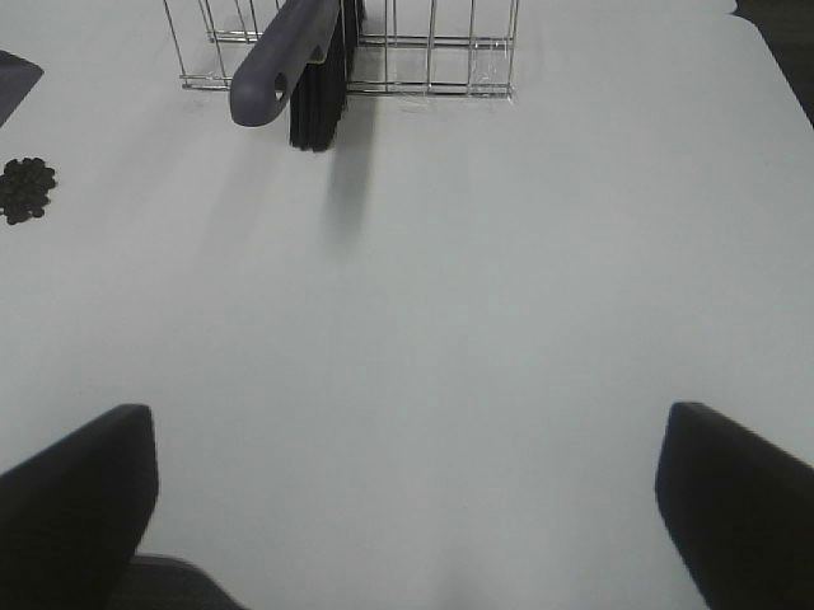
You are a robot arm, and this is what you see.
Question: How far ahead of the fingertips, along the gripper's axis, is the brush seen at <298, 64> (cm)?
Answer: 30.3cm

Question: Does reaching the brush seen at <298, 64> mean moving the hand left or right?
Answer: Left

